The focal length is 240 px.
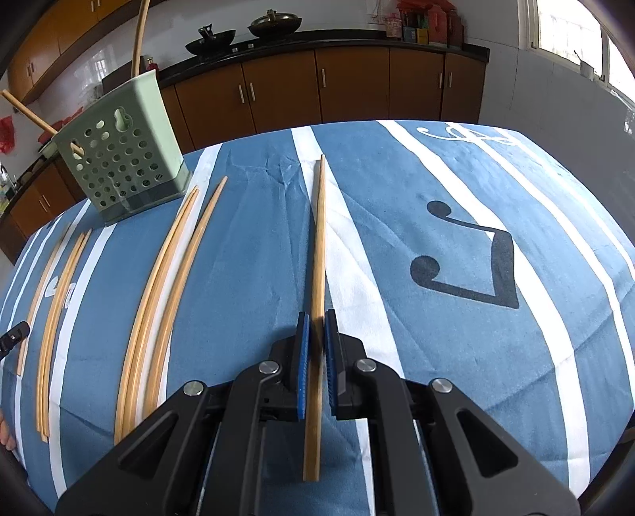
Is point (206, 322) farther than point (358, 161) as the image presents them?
No

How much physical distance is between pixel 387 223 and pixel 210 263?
5.40 inches

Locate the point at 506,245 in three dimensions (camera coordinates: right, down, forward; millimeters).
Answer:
(154, -10, 156)

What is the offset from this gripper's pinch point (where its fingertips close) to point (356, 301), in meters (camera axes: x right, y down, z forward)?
(0.022, -0.011, 0.011)

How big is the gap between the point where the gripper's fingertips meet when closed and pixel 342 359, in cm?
4.6

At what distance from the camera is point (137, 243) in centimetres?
19.6

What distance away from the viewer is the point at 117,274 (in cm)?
17.2

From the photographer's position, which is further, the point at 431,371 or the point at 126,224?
the point at 126,224

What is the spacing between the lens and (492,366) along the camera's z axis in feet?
0.34

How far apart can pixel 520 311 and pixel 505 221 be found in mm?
95

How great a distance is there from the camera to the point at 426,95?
1174mm

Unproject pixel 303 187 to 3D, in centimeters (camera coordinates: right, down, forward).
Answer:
(-1.3, -6.5, 22.1)

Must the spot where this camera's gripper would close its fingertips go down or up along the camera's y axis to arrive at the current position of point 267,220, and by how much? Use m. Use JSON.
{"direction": "up", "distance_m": 0.067}

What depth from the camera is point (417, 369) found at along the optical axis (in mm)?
110

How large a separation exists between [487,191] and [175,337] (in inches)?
11.91

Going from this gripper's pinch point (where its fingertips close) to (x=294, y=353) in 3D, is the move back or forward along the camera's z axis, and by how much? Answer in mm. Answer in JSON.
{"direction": "back", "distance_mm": 40}

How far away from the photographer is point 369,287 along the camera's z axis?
0.15m

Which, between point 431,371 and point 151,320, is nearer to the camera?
point 431,371

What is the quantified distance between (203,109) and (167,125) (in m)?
1.19

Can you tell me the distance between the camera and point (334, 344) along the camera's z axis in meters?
0.09

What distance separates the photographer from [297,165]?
0.819 feet

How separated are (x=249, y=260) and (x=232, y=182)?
0.381 feet

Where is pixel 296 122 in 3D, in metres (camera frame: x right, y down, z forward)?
(-0.118, -0.772, 1.250)

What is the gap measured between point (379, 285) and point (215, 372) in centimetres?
11.0

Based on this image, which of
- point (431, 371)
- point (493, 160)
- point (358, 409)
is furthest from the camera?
point (493, 160)

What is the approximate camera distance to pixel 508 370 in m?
0.10

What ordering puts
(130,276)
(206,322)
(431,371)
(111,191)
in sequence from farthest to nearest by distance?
(111,191), (130,276), (206,322), (431,371)
